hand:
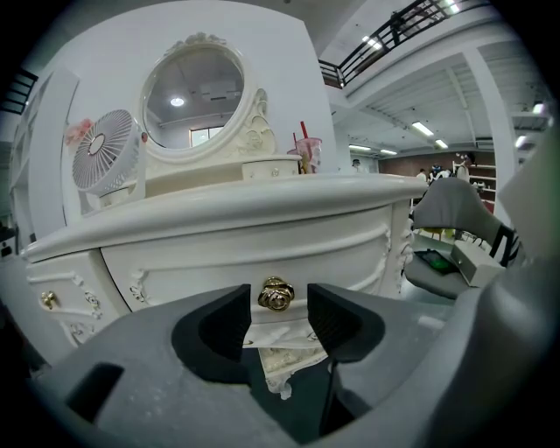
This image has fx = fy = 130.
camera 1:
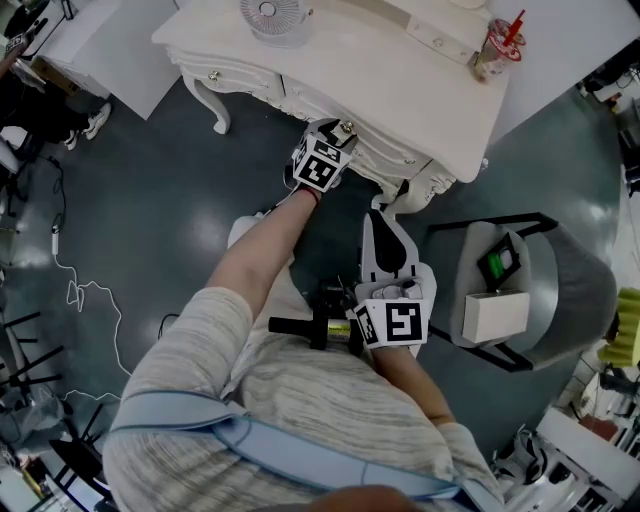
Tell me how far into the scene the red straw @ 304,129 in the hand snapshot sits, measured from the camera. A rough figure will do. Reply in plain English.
Around 39 centimetres.

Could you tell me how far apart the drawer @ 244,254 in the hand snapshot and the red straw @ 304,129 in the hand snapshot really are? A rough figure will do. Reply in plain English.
It's about 46 centimetres.

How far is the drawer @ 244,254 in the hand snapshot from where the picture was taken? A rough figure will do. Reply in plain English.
Looks like 10 centimetres.

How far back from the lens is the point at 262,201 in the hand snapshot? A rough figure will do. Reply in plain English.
Maybe 9 centimetres.

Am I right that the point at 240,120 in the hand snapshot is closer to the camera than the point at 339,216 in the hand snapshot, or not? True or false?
false

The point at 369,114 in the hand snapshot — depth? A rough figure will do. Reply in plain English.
Maybe 234 centimetres.

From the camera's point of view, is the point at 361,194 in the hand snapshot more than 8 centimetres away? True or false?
true

